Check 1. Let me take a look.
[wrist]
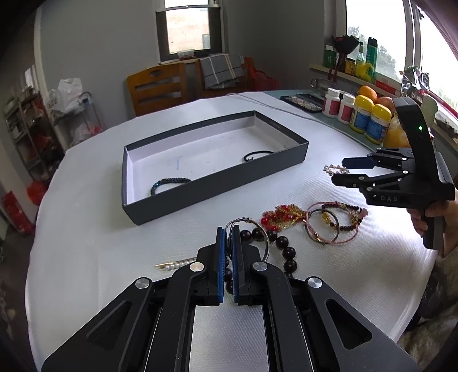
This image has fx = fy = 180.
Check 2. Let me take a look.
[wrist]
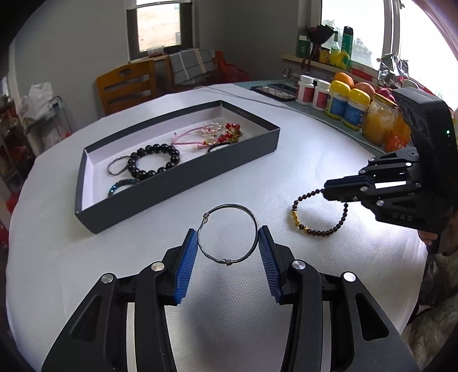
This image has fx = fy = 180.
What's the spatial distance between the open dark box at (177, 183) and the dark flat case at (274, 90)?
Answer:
approx. 52.6 centimeters
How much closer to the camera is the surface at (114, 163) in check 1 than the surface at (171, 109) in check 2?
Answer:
10.0 centimeters
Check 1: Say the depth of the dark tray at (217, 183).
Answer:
approx. 23.1 centimeters
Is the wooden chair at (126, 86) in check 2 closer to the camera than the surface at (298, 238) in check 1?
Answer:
no
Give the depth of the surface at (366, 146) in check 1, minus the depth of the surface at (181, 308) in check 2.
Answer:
22.4 centimeters
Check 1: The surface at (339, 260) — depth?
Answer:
approx. 16.4 centimeters
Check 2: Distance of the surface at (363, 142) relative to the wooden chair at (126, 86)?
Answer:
approx. 127.1 centimeters
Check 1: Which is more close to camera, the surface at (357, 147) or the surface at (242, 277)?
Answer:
the surface at (242, 277)
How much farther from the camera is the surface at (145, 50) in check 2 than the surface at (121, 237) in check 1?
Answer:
68.6 centimeters
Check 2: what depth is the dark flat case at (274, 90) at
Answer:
approx. 53.4 centimeters
